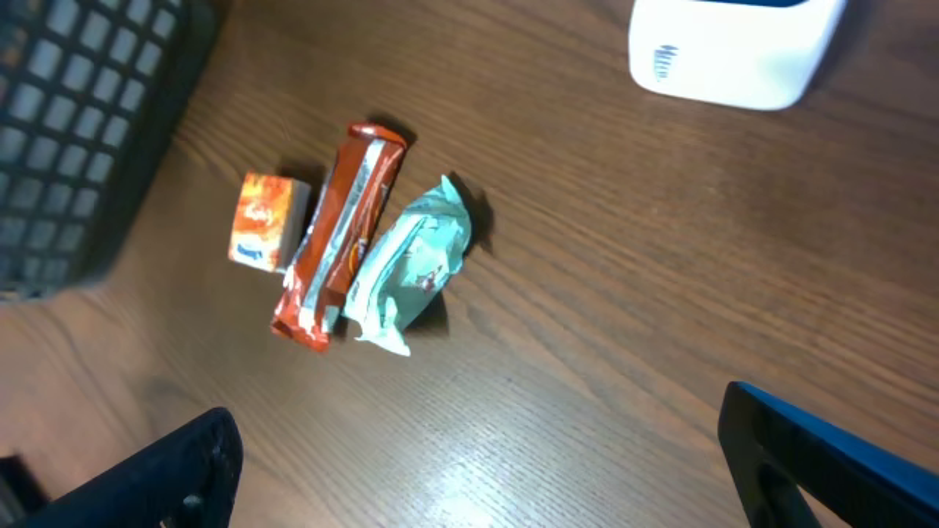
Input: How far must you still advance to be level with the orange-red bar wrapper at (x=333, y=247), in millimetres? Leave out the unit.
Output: 244
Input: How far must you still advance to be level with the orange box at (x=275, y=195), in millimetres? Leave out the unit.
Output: 281
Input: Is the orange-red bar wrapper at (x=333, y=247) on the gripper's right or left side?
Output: left
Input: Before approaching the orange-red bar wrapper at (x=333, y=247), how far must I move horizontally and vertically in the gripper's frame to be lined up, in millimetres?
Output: 96 left; 62 down
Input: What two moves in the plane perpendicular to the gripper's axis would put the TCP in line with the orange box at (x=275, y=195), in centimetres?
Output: 14.8 left; 3.4 down
